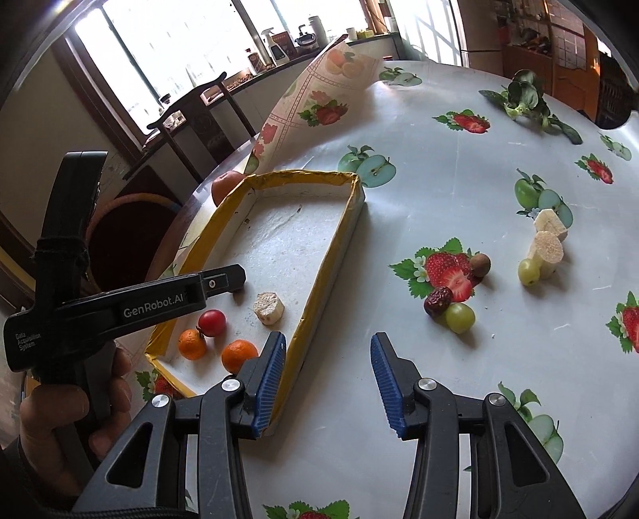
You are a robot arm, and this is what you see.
Query: Depth order question: does the banana slice at (x=270, y=308) come after the chair at (x=196, y=116) going away from the camera? Write 1 for yes and 0 for no.
Result: 0
Query: Compute the depth of the red tomato at (x=212, y=322) in camera coordinates. I need it in millimetres. Number only.
Result: 244
Query: What distance is the brown longan at (x=479, y=264) from the camera at? I need it in millimetres. Number only.
Result: 192
Query: How far does the camera sit from the red date at (x=438, y=300)? I need it in millimetres. Number only.
Result: 190
Query: Work out how far the yellow-rimmed white tray at (x=328, y=256) is from the camera's viewpoint. I need it in millimetres. Number only.
Result: 218
Query: Estimate the camera's range to pixel (x=137, y=260). I need it in millimetres. Number only.
Result: 1137
Query: Which is closer to the camera if you compare pixel (x=156, y=150) and pixel (x=422, y=337)?
Result: pixel (x=422, y=337)
